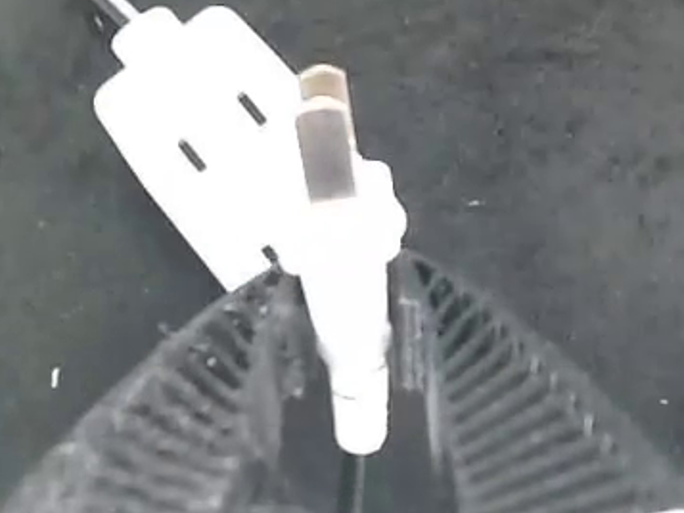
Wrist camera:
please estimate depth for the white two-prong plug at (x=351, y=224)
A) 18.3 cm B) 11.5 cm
B)
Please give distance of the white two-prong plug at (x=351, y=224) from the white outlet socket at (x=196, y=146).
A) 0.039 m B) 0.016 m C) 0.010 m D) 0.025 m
A)
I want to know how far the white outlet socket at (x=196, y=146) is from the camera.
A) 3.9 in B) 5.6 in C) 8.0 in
B)
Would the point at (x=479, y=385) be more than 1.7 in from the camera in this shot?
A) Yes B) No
A)
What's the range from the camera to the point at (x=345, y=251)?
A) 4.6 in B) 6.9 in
A)
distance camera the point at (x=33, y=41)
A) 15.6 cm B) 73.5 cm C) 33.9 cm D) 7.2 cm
A)
